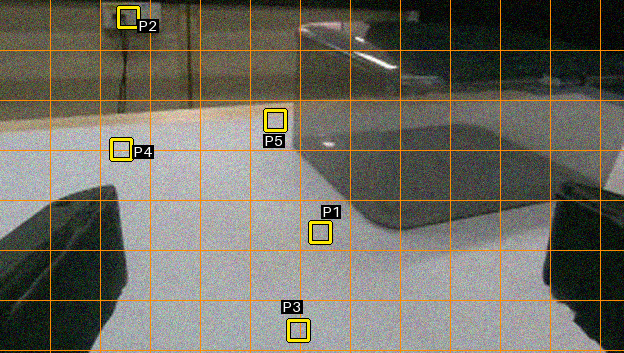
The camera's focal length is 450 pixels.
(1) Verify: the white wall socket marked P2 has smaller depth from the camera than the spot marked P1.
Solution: Nope
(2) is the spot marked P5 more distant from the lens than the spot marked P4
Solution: Yep
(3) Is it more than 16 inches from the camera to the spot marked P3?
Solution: Nope
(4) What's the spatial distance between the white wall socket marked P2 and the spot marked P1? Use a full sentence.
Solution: Measured point to point, the white wall socket marked P2 and the spot marked P1 are 50.0 inches apart.
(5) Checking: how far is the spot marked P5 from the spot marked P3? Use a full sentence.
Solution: Measured in 3D, the distance from the spot marked P5 to the spot marked P3 is 11.0 inches.
